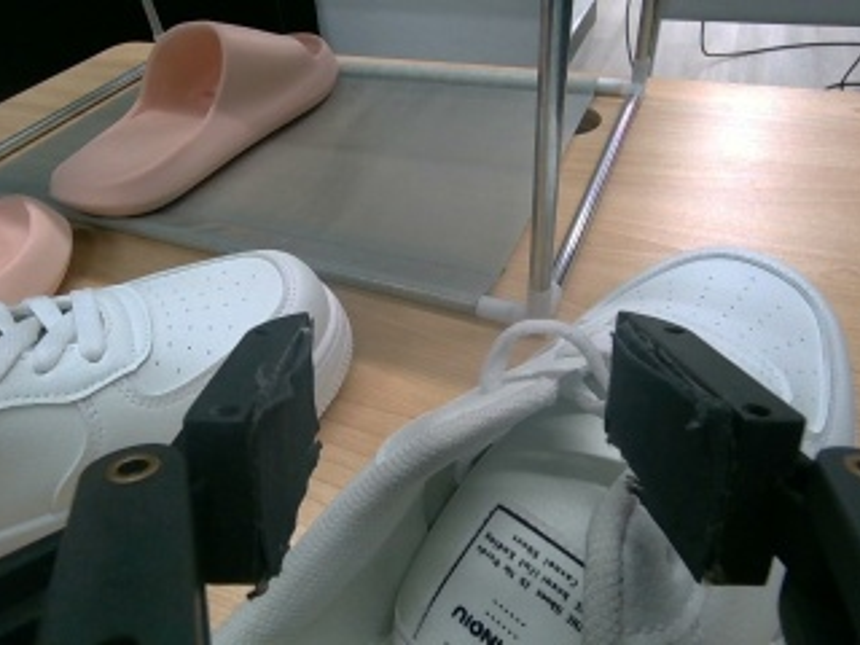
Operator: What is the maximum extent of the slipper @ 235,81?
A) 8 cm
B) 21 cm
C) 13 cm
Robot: B)
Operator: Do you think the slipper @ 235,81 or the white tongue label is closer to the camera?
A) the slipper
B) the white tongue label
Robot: B)
